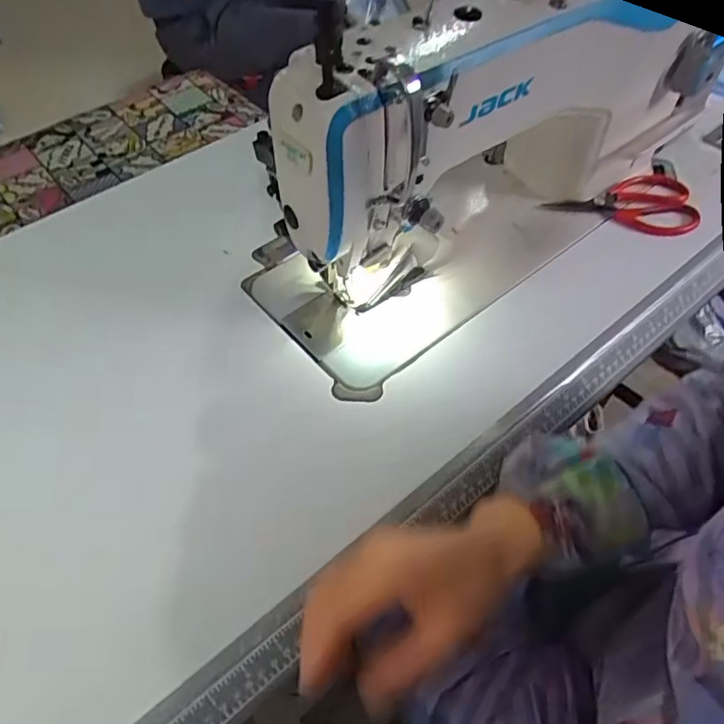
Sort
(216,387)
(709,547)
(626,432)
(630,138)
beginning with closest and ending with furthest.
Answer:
(709,547) < (626,432) < (216,387) < (630,138)

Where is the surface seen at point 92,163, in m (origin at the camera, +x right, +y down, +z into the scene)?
(-0.328, -0.242, 0.717)

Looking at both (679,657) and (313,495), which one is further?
(313,495)

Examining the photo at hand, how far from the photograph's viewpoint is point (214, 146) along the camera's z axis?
728 millimetres

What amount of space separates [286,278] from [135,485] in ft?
0.791

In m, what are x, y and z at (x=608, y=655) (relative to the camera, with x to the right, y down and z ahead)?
(0.192, 0.229, 0.458)

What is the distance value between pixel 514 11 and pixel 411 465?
0.388 m

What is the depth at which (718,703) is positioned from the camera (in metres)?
0.280

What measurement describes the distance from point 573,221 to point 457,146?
0.233 meters

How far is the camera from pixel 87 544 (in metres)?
0.520

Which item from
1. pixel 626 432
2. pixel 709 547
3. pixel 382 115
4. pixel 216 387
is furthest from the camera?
pixel 216 387

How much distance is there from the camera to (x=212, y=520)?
550mm

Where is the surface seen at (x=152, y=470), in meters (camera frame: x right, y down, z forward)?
(-0.186, 0.096, 0.523)

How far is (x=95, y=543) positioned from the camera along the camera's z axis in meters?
0.522

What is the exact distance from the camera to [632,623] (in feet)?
1.571

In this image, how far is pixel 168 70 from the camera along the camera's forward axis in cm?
183.6

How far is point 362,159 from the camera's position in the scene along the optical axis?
0.395 metres

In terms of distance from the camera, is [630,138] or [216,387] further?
[630,138]

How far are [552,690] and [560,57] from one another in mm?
504

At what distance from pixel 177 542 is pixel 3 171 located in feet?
1.629

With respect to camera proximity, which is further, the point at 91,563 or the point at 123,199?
the point at 123,199

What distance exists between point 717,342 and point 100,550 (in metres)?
0.804

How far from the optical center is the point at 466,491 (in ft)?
1.516
